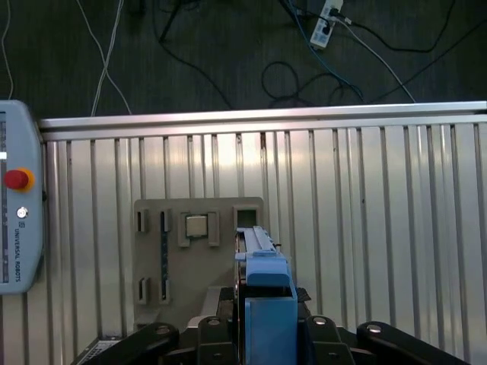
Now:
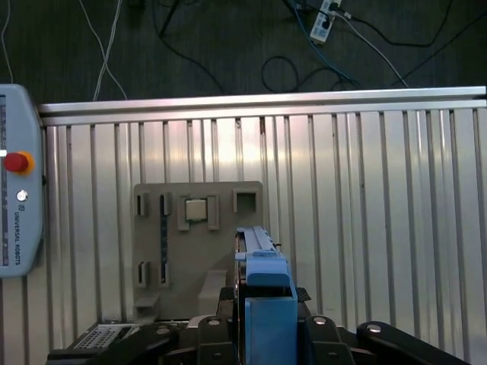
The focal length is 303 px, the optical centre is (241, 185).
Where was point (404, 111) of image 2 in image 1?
[405, 126]
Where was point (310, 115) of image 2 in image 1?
[311, 130]
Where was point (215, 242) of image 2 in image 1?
[216, 258]
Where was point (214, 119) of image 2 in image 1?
[215, 134]
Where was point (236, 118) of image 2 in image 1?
[236, 133]
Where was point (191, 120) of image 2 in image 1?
[191, 135]
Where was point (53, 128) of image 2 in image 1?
[53, 143]
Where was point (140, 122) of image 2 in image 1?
[140, 138]
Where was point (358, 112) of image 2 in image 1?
[358, 127]
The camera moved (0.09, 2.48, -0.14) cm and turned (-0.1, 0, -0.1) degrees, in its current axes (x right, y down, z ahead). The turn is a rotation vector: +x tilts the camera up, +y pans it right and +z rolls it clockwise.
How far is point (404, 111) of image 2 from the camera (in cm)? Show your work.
Match in image 1: (405, 126)
Lens distortion: small
With the camera's turn undone = (405, 126) rotated by (0.1, 0, 0.1) degrees = (405, 126)
Disparity in y = 126 - 111 = 15 px
Pixels from centre = 126 - 185 = -59 px
Depth = (focal length · move down - pixels from centre · move ahead) / disparity = (303 · 2.48 - (-59) · (-0.14)) / 15 = (751.44 - 8.26) / 15 = 743.18 / 15 = 49.5 cm
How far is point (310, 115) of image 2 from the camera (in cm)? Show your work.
Match in image 1: (311, 130)
Lens distortion: small
With the camera's turn undone = (311, 130) rotated by (0.1, 0, 0.1) degrees = (311, 130)
Disparity in y = 130 - 115 = 15 px
Pixels from centre = 130 - 185 = -55 px
Depth = (focal length · move down - pixels from centre · move ahead) / disparity = (303 · 2.48 - (-55) · (-0.14)) / 15 = (751.44 - 7.7) / 15 = 743.74 / 15 = 49.6 cm
